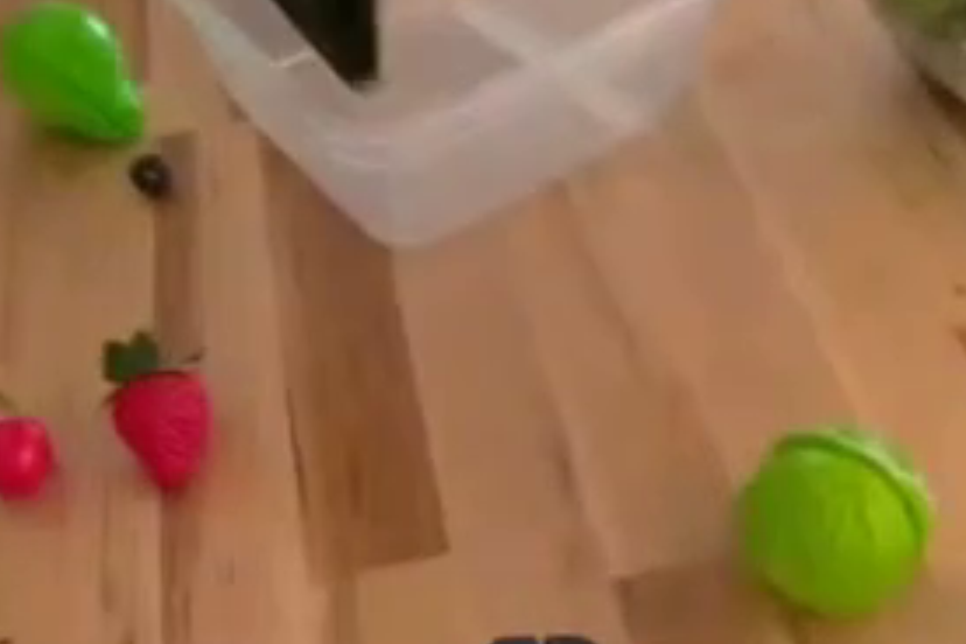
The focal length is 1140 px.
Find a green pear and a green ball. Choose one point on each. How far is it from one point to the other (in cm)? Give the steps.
Green pear: at (64, 68), depth ≈ 44.6 cm
Green ball: at (838, 523), depth ≈ 29.6 cm
Offset in the image plane ≈ 30.7 cm
Depth offset = 44.6 - 29.6 = 15.0 cm
Distance = sqrt(offset in the image plane^2 + depth offset^2) = sqrt(30.7^2 + 15.0^2) = 34.2 cm
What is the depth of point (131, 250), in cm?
43.2
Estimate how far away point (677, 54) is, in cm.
41.8
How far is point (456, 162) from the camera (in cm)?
38.8
